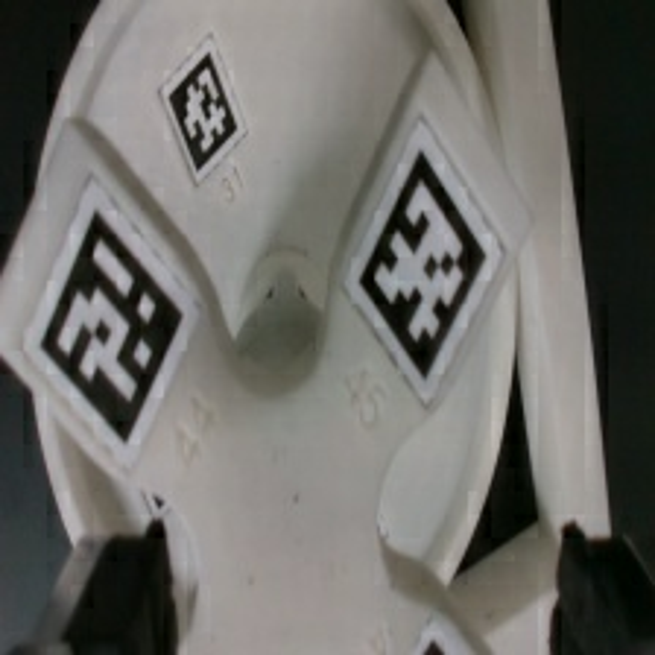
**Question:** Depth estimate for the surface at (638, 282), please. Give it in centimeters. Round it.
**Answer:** 23cm

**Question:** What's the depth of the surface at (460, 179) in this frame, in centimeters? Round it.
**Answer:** 10cm

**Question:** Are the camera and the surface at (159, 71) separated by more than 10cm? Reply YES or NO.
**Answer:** YES

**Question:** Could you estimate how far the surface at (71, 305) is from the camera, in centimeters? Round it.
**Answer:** 9cm

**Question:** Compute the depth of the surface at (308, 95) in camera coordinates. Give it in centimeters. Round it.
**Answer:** 20cm

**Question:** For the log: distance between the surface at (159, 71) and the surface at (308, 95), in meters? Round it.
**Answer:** 0.06m

